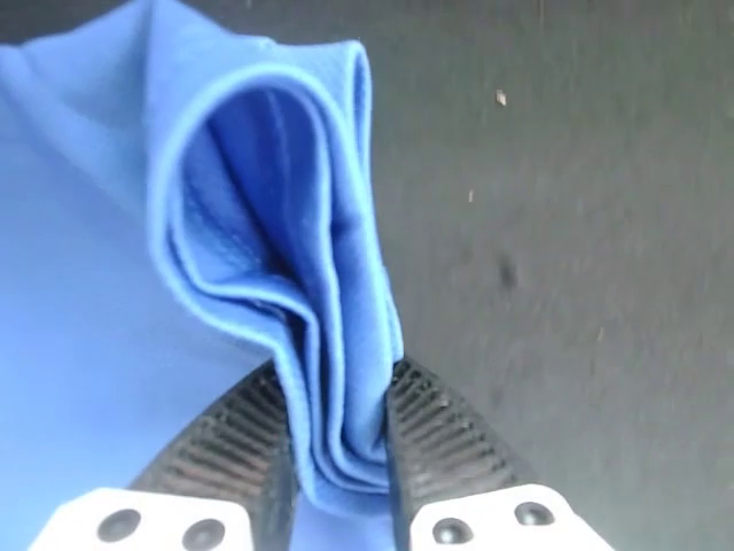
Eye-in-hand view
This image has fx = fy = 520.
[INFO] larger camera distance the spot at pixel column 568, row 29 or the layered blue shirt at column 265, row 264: The spot at pixel column 568, row 29
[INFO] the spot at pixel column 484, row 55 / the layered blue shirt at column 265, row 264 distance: 109 millimeters
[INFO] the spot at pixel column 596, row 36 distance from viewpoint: 184 millimeters
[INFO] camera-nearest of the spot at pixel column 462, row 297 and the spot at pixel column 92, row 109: The spot at pixel column 92, row 109
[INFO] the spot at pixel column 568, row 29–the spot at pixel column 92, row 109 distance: 155 millimeters
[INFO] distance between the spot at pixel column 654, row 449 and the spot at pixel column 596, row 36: 141 millimeters
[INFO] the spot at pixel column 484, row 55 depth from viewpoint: 176 millimeters
